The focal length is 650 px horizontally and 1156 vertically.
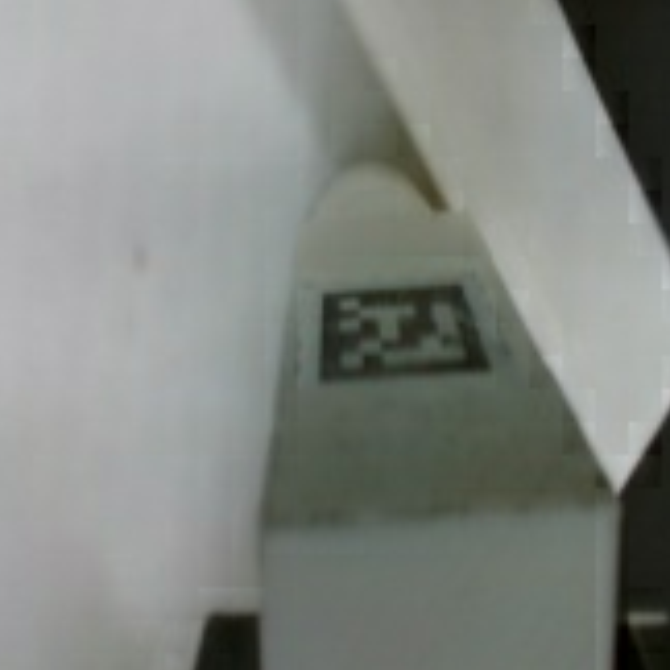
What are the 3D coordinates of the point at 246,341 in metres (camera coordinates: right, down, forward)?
(-0.019, 0.001, 0.142)

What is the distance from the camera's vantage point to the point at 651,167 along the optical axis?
14.5 centimetres

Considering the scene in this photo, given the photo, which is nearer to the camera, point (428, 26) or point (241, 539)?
point (428, 26)

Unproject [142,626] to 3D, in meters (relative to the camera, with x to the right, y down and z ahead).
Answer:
(-0.043, 0.037, 0.152)

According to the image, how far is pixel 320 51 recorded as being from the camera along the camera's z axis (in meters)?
0.133

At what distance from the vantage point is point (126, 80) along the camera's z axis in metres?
0.132

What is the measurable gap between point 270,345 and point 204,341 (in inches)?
0.55

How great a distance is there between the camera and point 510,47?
11.1 centimetres

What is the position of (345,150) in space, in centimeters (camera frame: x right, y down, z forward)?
(0.2, -2.2, 13.6)

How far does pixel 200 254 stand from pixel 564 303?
0.242ft

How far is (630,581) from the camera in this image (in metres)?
0.161

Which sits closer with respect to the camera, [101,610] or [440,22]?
[440,22]

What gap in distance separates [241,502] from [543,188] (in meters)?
0.076

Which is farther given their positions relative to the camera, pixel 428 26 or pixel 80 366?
pixel 80 366

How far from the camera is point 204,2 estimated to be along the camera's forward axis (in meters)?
0.131

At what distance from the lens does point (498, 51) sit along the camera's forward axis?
0.111 m

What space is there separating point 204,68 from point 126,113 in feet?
0.054

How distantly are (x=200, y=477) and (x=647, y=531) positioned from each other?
0.108 metres

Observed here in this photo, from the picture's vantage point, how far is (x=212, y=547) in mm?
150

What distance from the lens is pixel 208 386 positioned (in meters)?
0.144
